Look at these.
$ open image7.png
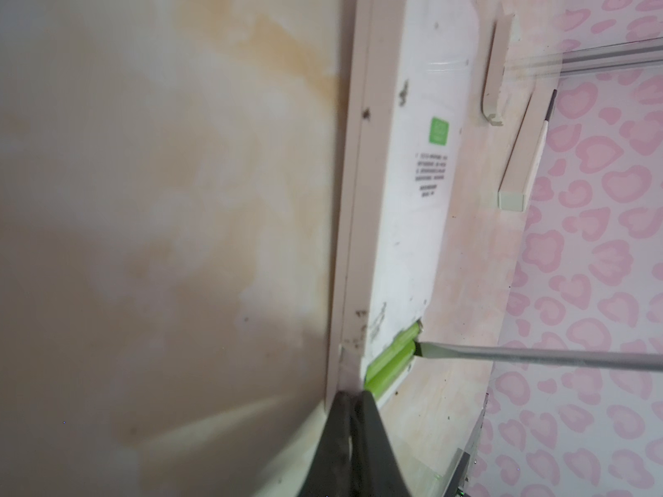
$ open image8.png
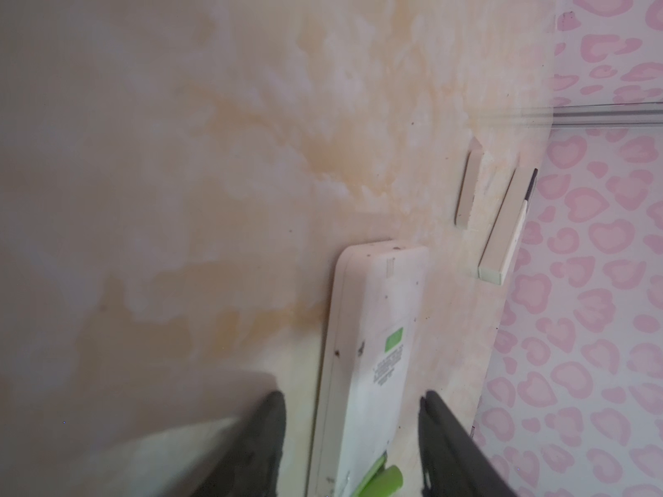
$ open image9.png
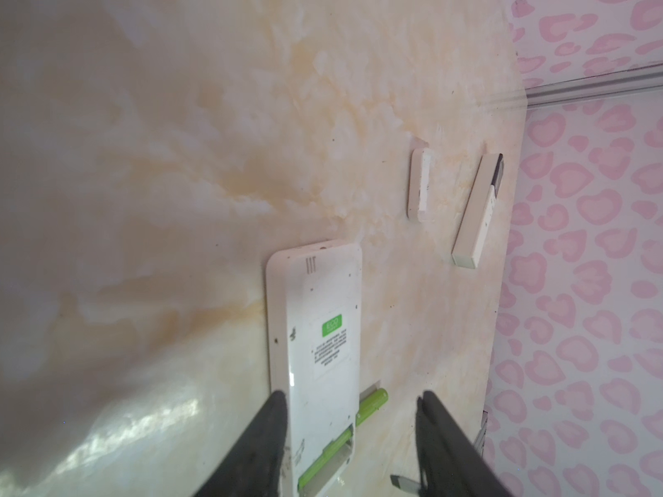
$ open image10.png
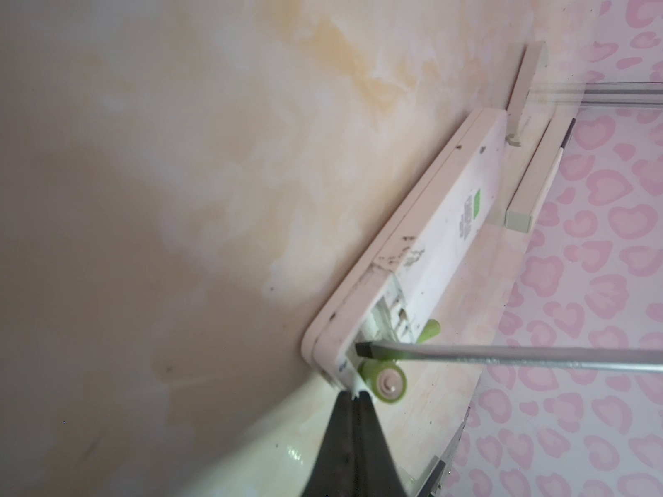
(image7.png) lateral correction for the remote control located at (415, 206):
right
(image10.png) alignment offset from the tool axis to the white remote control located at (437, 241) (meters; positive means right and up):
[0.036, 0.039]
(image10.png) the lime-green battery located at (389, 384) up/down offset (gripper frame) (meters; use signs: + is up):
0.003
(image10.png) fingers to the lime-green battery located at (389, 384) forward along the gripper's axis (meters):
0.006
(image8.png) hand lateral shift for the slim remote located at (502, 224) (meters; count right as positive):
0.183
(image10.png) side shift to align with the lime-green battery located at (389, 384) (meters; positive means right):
0.014
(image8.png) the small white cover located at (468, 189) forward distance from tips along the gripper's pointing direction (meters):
0.139
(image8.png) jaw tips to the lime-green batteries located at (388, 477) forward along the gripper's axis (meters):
0.019
